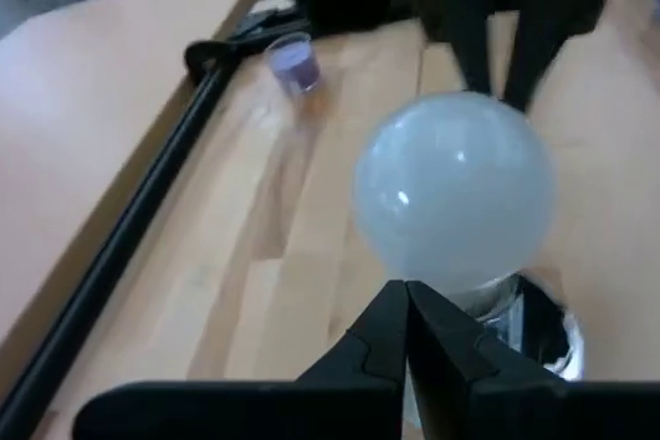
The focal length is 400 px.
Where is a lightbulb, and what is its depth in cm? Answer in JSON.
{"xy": [455, 182], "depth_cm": 11.1}
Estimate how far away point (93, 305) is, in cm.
30.6
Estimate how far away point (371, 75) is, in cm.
41.5
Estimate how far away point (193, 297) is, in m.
0.294
